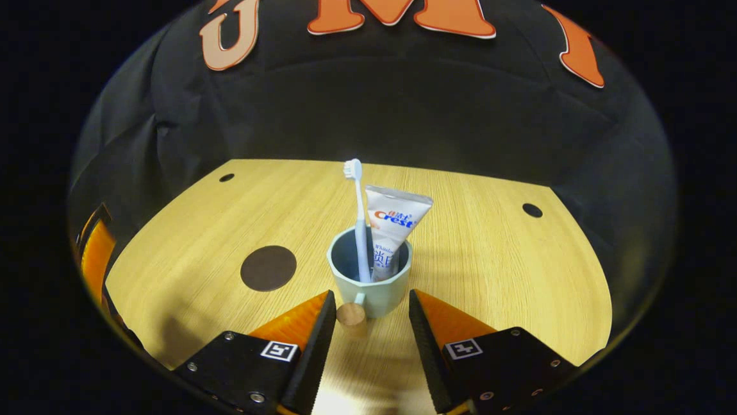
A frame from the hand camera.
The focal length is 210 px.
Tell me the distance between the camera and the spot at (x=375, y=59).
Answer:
11.6 in
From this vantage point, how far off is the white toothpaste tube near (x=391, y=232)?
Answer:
5.4 in
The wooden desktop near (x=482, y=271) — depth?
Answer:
9.7 in
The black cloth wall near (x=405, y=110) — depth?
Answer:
14.9 in
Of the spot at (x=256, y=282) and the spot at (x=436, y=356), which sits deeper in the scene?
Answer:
The spot at (x=256, y=282)
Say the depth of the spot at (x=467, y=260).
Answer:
10.5 in
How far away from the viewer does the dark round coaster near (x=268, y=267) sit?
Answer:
10.3 in
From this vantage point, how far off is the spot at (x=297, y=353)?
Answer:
2.5 in
